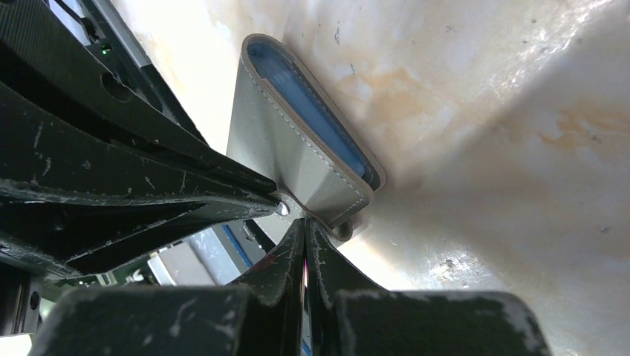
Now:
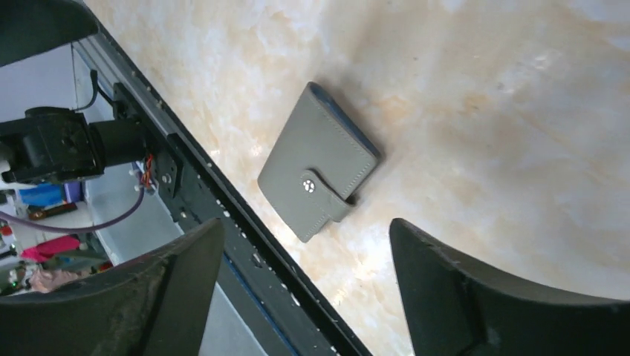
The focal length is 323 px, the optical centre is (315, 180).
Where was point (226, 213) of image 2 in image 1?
hidden
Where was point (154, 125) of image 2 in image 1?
[127, 54]
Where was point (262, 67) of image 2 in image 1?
out of view
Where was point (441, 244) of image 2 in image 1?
on the gripper
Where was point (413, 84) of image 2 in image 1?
[441, 52]
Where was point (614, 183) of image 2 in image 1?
out of view
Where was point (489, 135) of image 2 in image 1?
[614, 210]
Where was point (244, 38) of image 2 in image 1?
out of view
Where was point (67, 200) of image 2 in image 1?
hidden
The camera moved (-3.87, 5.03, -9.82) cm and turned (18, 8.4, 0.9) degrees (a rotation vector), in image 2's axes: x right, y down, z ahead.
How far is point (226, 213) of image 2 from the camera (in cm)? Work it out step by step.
Same point in image 1: hidden, so can't triangulate
Depth ≈ 37.2 cm
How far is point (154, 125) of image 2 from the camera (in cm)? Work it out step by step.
Same point in image 1: (127, 54)
Lens distortion: small
With the camera's turn undone = (127, 54) rotated by (-18, -8.4, -0.9) degrees = (73, 158)
Disparity in x = 73 − 154 = -81 px
Pixels from centre = 73 − 315 = -242 px
Depth = (focal length × move right − pixels from centre × move ahead) / disparity = (323 × (-3.87) − (-242) × (-9.82)) / (-81) = (-1250.01 − 2376.44) / (-81) = -3626.45 / (-81) = 44.8 cm
